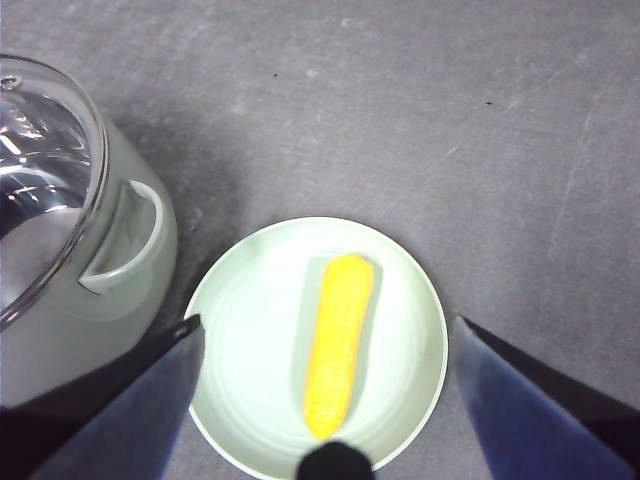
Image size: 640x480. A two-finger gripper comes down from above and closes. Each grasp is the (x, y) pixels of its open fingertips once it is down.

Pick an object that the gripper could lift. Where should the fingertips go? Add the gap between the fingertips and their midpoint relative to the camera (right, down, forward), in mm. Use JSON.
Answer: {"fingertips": [[302, 341], [373, 351]], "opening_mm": 55, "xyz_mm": [7, 83, 346]}

